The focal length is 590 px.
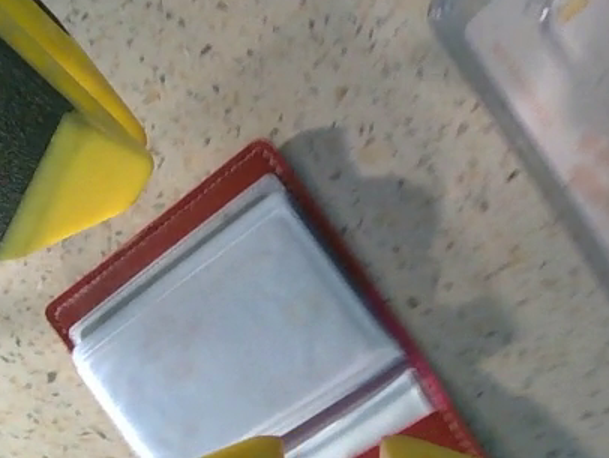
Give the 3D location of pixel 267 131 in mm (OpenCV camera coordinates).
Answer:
(-12, -31, 189)

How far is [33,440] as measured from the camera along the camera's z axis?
0.737 ft

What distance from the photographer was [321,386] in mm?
178

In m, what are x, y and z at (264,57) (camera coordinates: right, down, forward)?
(-0.012, -0.054, 0.187)

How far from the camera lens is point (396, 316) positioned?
0.601 ft

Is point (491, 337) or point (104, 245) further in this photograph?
point (104, 245)

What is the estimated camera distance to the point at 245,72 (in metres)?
0.19

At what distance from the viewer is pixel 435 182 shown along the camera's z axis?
0.579ft

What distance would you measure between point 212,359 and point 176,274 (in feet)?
0.10

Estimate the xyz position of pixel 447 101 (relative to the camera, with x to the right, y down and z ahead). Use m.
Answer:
(0.042, -0.038, 0.174)

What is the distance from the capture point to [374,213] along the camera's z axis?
182 mm

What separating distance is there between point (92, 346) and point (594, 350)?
16.0cm

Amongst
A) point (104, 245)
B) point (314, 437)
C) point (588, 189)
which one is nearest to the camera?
point (588, 189)

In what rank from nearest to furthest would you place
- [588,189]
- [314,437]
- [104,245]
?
[588,189] < [314,437] < [104,245]

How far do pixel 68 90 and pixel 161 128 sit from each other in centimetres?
8.5

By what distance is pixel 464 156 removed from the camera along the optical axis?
174 millimetres

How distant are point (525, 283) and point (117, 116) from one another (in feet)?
0.40

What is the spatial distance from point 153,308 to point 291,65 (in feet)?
0.29

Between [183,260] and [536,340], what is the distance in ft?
0.37

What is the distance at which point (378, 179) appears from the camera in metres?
0.18

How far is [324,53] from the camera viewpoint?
18.2cm

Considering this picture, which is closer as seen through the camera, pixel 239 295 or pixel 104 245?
pixel 239 295
